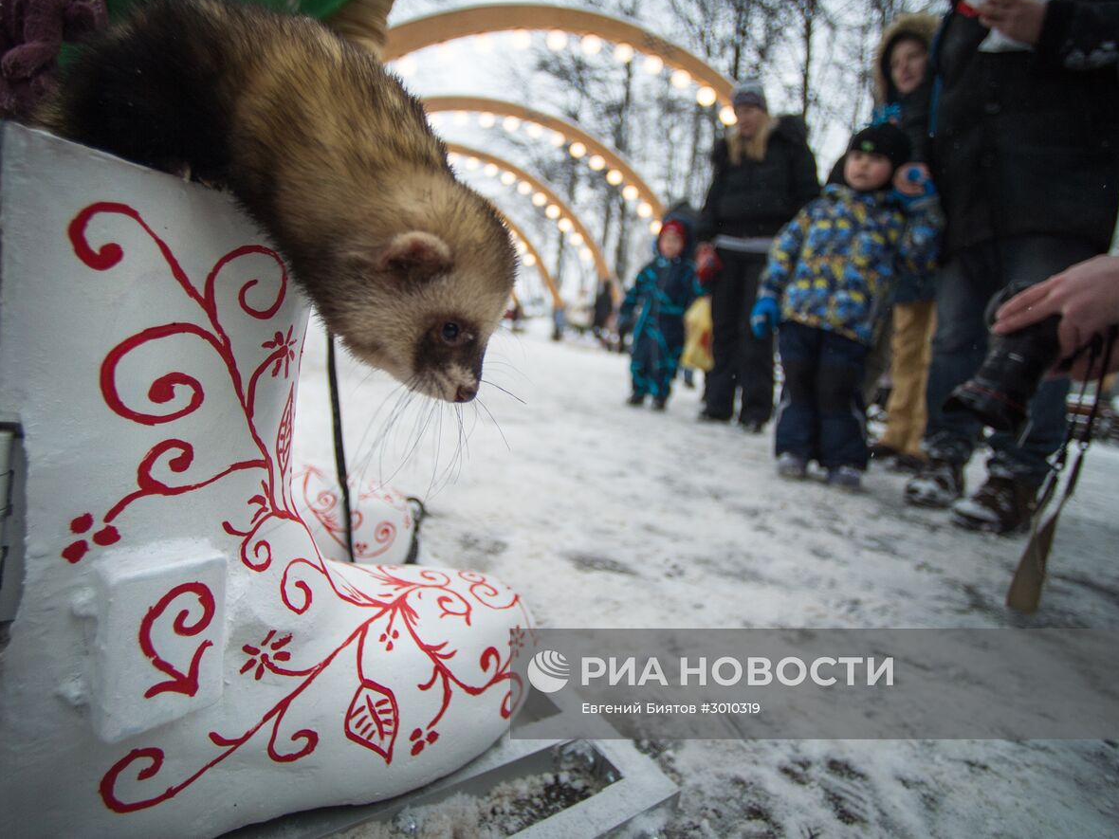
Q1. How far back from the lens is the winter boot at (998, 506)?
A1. 1.57m

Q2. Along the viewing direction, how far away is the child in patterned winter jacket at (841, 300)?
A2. 1.92m

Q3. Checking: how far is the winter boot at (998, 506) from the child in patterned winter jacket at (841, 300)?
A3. 0.65m

